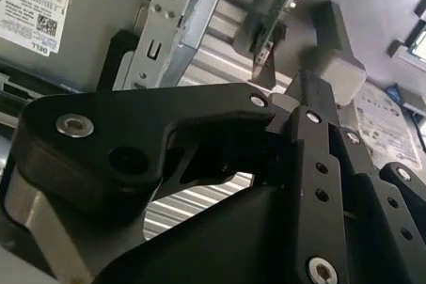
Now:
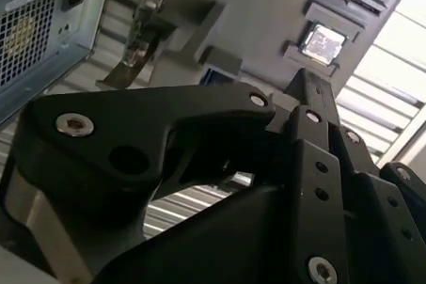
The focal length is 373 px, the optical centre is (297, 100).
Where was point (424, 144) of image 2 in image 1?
out of view
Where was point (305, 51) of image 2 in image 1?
[415, 51]
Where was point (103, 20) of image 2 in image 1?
[212, 19]
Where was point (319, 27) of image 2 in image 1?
out of view
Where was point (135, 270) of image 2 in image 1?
on the gripper
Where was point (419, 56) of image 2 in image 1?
out of view
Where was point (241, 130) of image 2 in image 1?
on the gripper
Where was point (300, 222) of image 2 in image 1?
on the gripper
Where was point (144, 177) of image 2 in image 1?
on the gripper
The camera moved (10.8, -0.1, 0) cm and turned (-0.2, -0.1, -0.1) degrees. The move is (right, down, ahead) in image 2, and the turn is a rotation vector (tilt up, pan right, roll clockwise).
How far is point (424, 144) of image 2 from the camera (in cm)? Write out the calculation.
Same point in image 1: out of view, so can't triangulate
Estimated depth ≈ 43.8 cm
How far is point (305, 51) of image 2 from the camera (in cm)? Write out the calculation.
Same point in image 1: (415, 51)
Lens distortion: small
Without the rotation = (415, 51) rotated by (0.2, 0.1, 0.1) degrees = (416, 50)
Disparity in x = 416 − 305 = 111 px
Pixels from centre = 416 − 297 = 119 px
Depth = (focal length × move right − pixels from centre × move ahead) / disparity = (373 × 10.8 − 119 × 0) / 111 = (4028.4 − 0) / 111 = 4028.4 / 111 = 36.3 cm
